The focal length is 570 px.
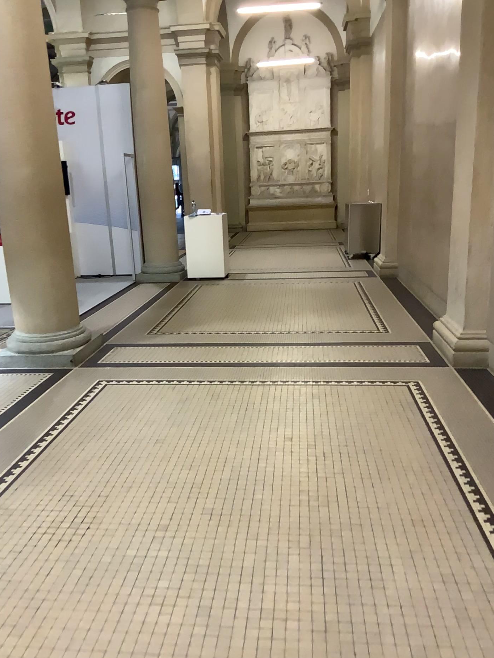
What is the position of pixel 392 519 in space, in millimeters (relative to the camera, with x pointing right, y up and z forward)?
(636, -833, 2489)

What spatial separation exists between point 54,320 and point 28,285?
0.36 metres

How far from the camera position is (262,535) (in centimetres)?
242

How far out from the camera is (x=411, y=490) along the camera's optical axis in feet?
8.89

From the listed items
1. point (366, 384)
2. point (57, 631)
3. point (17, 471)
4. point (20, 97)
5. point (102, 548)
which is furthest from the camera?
point (20, 97)

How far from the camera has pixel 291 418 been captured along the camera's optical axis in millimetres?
3594

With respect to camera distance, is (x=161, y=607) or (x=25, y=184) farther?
(x=25, y=184)

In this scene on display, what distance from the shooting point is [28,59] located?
4.35m

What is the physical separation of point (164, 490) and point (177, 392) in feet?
4.52

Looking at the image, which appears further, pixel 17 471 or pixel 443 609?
pixel 17 471

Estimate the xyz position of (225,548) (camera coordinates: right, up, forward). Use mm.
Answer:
(-90, -903, 2339)

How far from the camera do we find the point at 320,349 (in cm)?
474

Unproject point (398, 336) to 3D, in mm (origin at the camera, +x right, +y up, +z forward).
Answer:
(1311, -63, 4928)

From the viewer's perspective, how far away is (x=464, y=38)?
401 centimetres

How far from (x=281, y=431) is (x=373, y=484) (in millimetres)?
773

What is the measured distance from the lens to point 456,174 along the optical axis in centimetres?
434

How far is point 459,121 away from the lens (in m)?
4.23

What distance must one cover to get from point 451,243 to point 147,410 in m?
2.70

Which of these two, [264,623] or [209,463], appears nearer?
[264,623]

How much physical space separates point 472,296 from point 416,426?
154cm

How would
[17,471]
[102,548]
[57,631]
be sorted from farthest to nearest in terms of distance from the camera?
[17,471]
[102,548]
[57,631]

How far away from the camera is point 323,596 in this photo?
2054mm

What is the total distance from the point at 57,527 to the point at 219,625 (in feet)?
3.13
